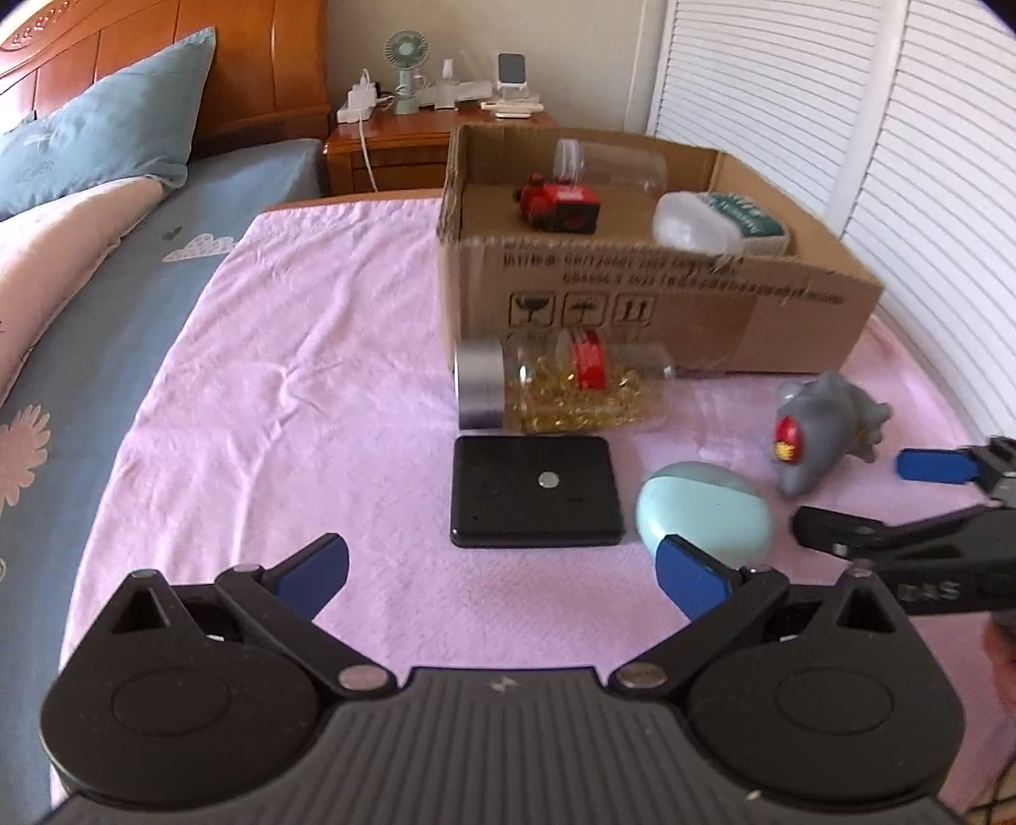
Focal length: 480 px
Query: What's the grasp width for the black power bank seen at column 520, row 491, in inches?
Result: Approx. 2.6 inches.
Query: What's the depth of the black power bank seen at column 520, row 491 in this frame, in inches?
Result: Approx. 7.3 inches.
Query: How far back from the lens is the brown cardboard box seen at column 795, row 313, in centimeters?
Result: Approx. 21.3 centimeters.
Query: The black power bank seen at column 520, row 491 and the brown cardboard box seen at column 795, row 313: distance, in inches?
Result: Approx. 6.8 inches.
